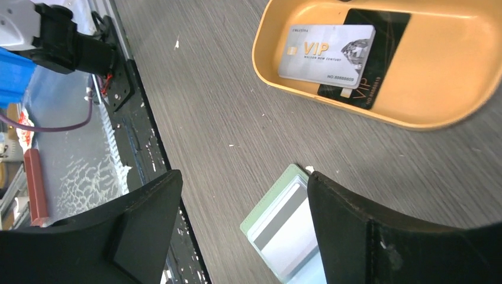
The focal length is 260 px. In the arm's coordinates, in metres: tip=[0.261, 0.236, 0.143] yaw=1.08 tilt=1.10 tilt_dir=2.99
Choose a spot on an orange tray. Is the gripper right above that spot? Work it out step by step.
Orange tray: at (441, 80)
Spot straight below the gripper: (315, 176)
Error right in the picture: about 0.108 m
Error up in the picture: about 0.075 m
Picture right, in the arm's axes = (cos(yaw), sin(yaw)) = (cos(1.08), sin(1.08)) = (0.471, 0.882)
Picture up, in the arm's axes = (-sin(yaw), cos(yaw)) = (-0.882, 0.471)
Move = error right * picture right + error up * picture up = 0.108 * (0.471, 0.882) + 0.075 * (-0.882, 0.471) = (-0.015, 0.131) m
New position = tip + move = (0.261, 0.236) + (-0.015, 0.131) = (0.246, 0.367) m
Length of the move = sqrt((-0.015)^2 + 0.131^2) = 0.132 m
Lined up (within 0.02 m)? 0.132 >= 0.02, so no
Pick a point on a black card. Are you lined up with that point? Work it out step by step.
Black card: at (389, 22)
Spot straight below the gripper: (315, 176)
Error right in the picture: about 0.076 m
Error up in the picture: about 0.132 m
Picture right, in the arm's axes = (cos(yaw), sin(yaw)) = (cos(1.08), sin(1.08)) = (0.471, 0.882)
Picture up, in the arm's axes = (-sin(yaw), cos(yaw)) = (-0.882, 0.471)
Move = error right * picture right + error up * picture up = 0.076 * (0.471, 0.882) + 0.132 * (-0.882, 0.471) = (-0.081, 0.129) m
New position = tip + move = (0.261, 0.236) + (-0.081, 0.129) = (0.180, 0.365) m
Length of the move = sqrt((-0.081)^2 + 0.129^2) = 0.152 m
Lined up (within 0.02 m)? 0.152 >= 0.02, so no
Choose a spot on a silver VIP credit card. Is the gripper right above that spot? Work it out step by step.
Silver VIP credit card: at (327, 48)
Spot straight below the gripper: (315, 176)
Error right in the picture: about 0.022 m
Error up in the picture: about 0.120 m
Picture right, in the arm's axes = (cos(yaw), sin(yaw)) = (cos(1.08), sin(1.08)) = (0.471, 0.882)
Picture up, in the arm's axes = (-sin(yaw), cos(yaw)) = (-0.882, 0.471)
Move = error right * picture right + error up * picture up = 0.022 * (0.471, 0.882) + 0.120 * (-0.882, 0.471) = (-0.095, 0.076) m
New position = tip + move = (0.261, 0.236) + (-0.095, 0.076) = (0.166, 0.312) m
Length of the move = sqrt((-0.095)^2 + 0.076^2) = 0.122 m
Lined up (within 0.02 m)? 0.122 >= 0.02, so no
